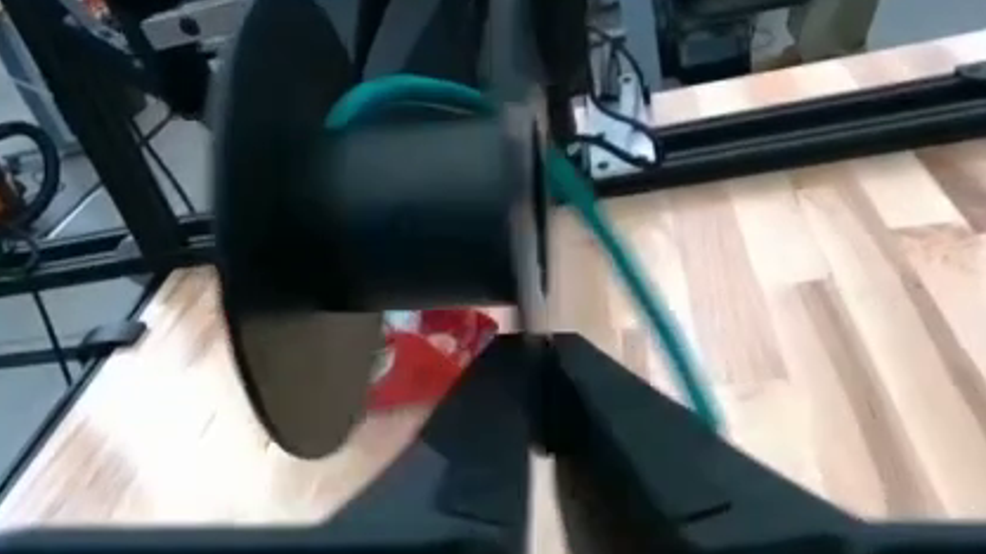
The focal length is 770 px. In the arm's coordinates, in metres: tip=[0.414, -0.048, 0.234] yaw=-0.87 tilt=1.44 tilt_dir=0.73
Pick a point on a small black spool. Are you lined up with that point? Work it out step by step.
Small black spool: at (379, 211)
Going straight down, the gripper lands at: (533, 367)
Error right in the image ≈ -0.015 m
Error up in the image ≈ 0.004 m
Image right, in the arm's axes = (cos(yaw), sin(yaw)) = (cos(-0.87), sin(-0.87)) = (0.645, -0.764)
Image up, in the arm's axes = (-sin(yaw), cos(yaw)) = (0.764, 0.645)
Move = error right · image right + error up · image up = -0.015 · (0.645, -0.764) + 0.004 · (0.764, 0.645) = (-0.007, 0.014) m
New position = tip + move = (0.414, -0.048) + (-0.007, 0.014) = (0.407, -0.034) m
Distance to move = √((-0.007)² + 0.014²) = 0.016 m
Lined up (within 0.02 m)? 0.016 < 0.02, so yes
